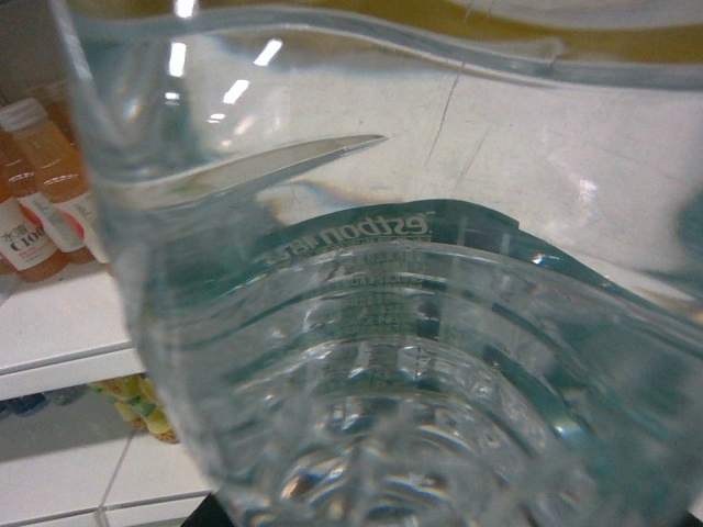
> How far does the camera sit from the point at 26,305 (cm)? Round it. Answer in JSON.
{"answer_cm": 52}
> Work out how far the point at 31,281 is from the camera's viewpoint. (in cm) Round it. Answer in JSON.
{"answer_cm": 56}
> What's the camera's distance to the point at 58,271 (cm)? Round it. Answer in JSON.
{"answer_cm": 57}
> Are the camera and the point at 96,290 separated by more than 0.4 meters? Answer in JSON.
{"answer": true}
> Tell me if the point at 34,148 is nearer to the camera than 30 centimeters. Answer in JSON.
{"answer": false}
